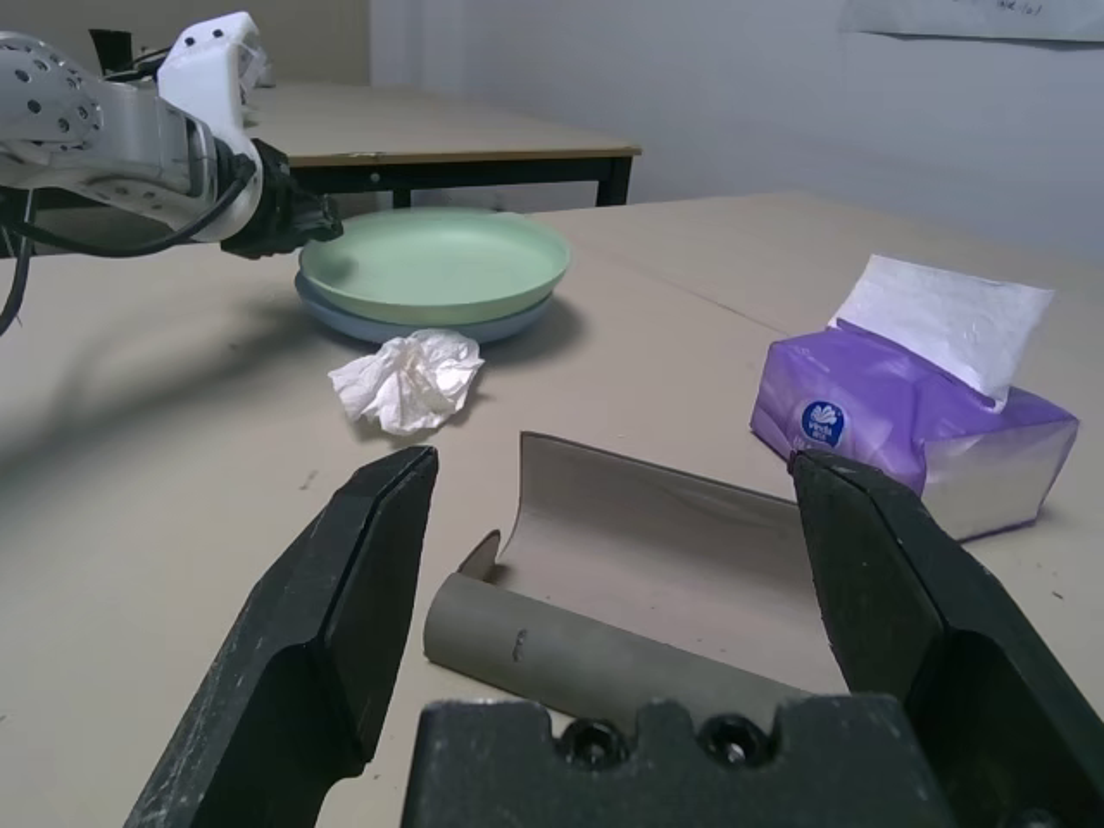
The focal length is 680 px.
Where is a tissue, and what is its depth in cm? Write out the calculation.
Location: (407, 387)
Opposite edges: (392, 339), (436, 427)
Apparent size = sqrt((436 - 392)^2 + (427 - 339)^2) = 98 px
Real size: about 5.4 cm
Depth = focal length * real size / apparent size = 680 * 5.4 / 98 = 37.5 cm
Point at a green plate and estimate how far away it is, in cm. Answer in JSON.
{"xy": [435, 266], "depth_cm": 56.7}
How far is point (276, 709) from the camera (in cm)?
7.3
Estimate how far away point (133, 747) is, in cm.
19.6
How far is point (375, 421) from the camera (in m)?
0.37
